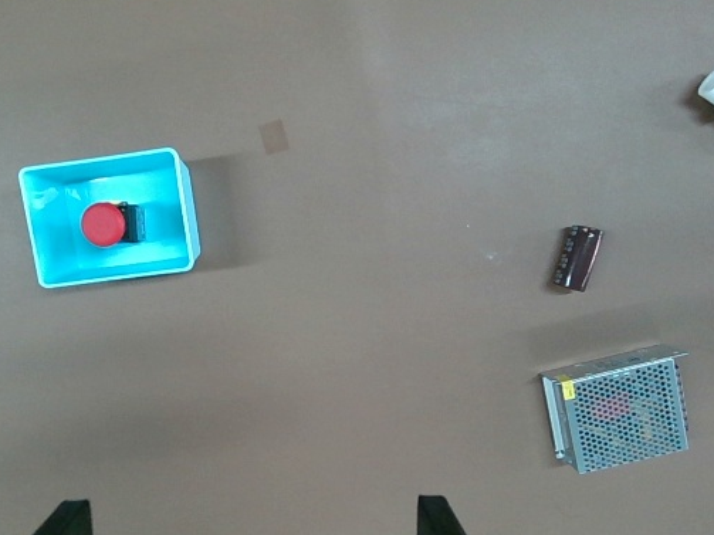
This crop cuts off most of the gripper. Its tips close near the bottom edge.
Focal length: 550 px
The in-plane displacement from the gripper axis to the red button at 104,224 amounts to 6 inches to the left and 4 inches up.
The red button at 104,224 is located 15 inches from the end effector's fingertips.
